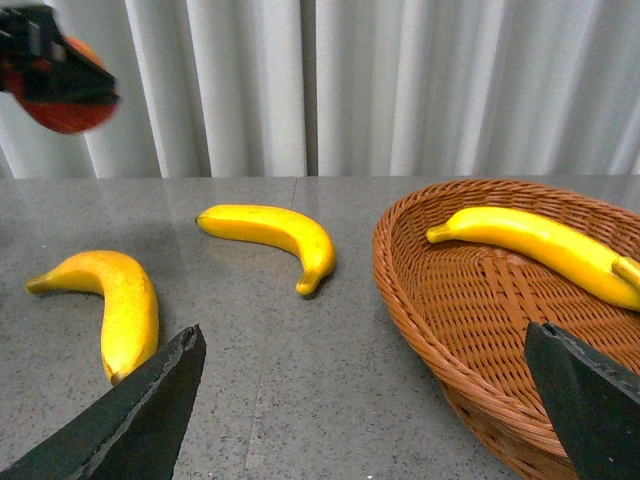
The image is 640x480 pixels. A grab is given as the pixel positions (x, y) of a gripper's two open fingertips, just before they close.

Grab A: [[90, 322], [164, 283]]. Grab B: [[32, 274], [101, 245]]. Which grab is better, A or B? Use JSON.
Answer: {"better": "A", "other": "misses"}

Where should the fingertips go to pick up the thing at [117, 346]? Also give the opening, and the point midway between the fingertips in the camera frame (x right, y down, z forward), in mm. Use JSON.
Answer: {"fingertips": [[93, 320], [162, 286]], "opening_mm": 63, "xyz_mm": [-168, 51, 350]}

